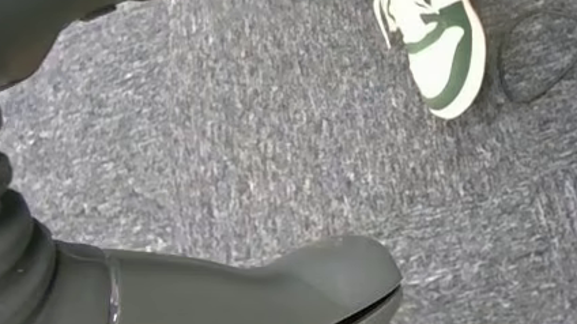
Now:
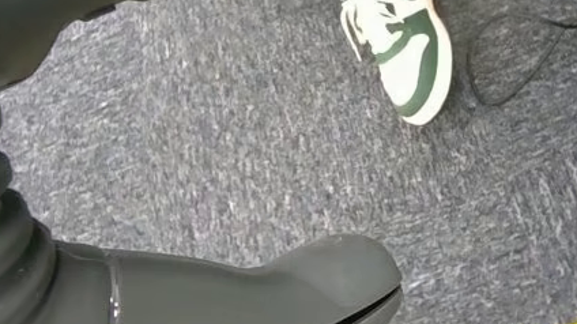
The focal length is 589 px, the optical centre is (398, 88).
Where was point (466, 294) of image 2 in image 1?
[483, 292]
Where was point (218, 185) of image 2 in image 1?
[239, 165]
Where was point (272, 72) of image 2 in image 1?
[298, 54]
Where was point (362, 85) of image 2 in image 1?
[389, 72]
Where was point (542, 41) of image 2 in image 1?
[576, 39]
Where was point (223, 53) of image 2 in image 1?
[250, 31]
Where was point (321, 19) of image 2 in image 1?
[351, 3]
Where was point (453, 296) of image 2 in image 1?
[470, 293]
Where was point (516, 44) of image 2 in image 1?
[549, 40]
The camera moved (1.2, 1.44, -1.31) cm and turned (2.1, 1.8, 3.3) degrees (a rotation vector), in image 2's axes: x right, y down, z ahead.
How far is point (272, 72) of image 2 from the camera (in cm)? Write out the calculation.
In image 1: (298, 54)
Lens distortion: small
Without the rotation = (298, 54) rotated by (-2.1, -1.8, -3.3) degrees = (278, 82)
Parallax in y = 82 − 72 = 10 px
Pixels from centre = 82 − 88 = -6 px
Depth = (focal length × move down − pixels from centre × move ahead) / parallax = (589 × 1.44 − (-6) × (-1.31)) / 10 = (848.16 − 7.86) / 10 = 840.3 / 10 = 84.0 cm
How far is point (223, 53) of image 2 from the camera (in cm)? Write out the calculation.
In image 1: (250, 31)
Lens distortion: small
Without the rotation = (250, 31) rotated by (-2.1, -1.8, -3.3) degrees = (228, 62)
Parallax in y = 62 − 53 = 9 px, too small to triangulate
Depth by eye ≈ 86.5 cm
